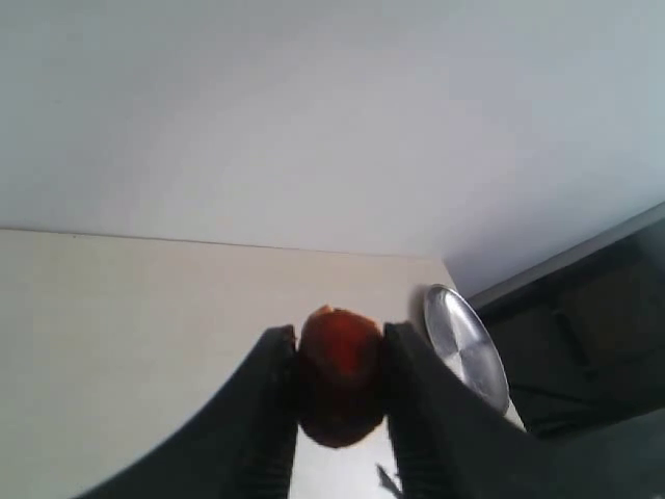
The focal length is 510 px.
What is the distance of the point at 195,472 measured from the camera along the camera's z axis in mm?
65

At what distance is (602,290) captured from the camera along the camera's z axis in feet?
10.456

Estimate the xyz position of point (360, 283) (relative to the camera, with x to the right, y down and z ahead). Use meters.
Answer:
(0.036, 0.072, 0.643)

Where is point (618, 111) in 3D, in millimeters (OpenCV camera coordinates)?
(331, -131, 595)

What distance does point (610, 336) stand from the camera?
3153 millimetres

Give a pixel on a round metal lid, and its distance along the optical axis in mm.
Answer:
(467,347), 775 mm

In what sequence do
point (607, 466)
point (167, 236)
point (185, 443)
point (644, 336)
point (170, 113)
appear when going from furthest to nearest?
point (644, 336) → point (607, 466) → point (167, 236) → point (170, 113) → point (185, 443)

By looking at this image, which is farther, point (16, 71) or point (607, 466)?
point (607, 466)

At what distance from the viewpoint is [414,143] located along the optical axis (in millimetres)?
462

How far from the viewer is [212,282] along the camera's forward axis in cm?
45.4

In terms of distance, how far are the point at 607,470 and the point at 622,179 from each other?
57.12 inches

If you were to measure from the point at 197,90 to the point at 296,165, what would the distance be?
0.133 m

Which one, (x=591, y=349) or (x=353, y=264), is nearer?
(x=353, y=264)

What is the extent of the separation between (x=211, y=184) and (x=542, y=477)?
13.98 inches

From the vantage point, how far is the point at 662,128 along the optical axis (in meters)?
0.716

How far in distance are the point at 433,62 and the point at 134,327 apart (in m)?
0.286

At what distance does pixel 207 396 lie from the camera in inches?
15.32

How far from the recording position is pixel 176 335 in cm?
39.6
